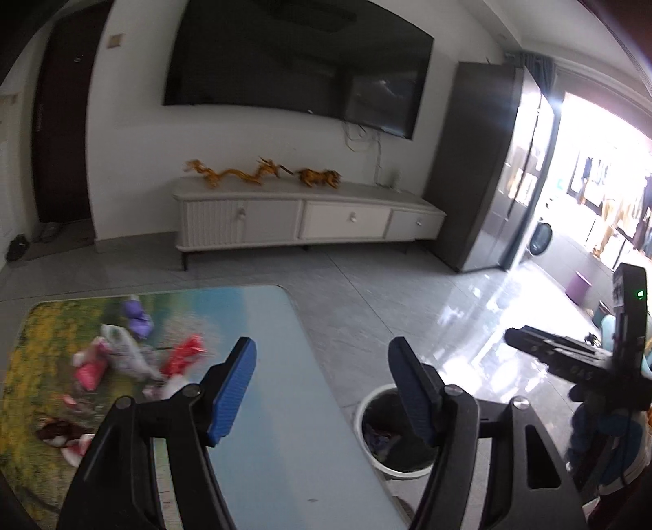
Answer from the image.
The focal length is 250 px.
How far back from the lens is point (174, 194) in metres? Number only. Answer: 0.94
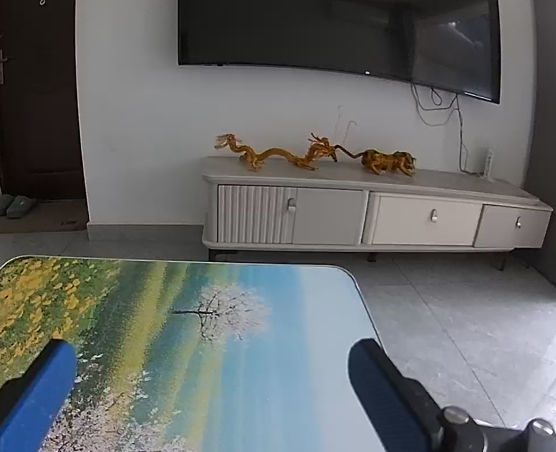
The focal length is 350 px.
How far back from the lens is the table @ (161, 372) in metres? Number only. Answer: 0.32
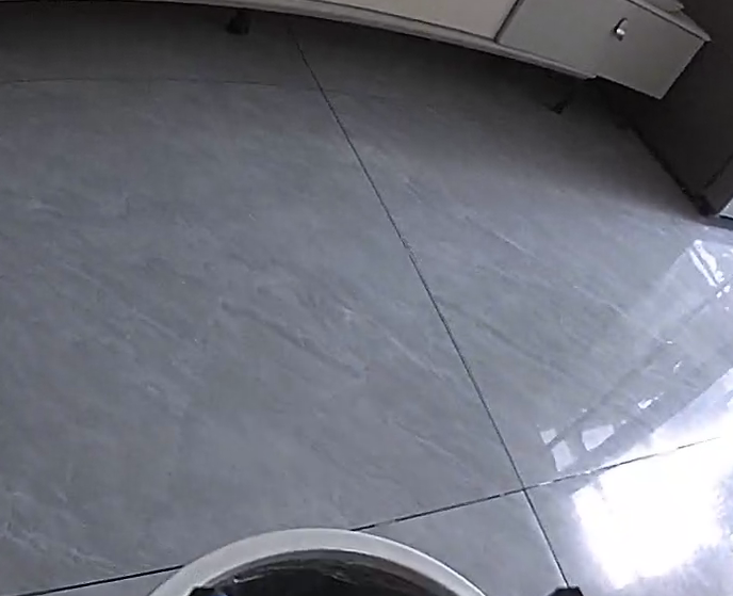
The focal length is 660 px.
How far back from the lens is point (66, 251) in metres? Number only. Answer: 0.71
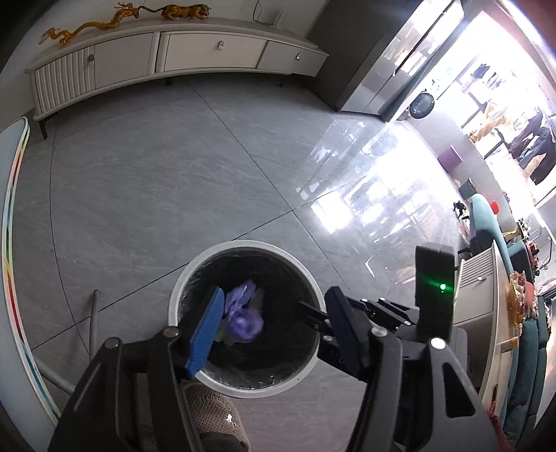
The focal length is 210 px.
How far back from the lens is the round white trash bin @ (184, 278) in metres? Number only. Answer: 0.28
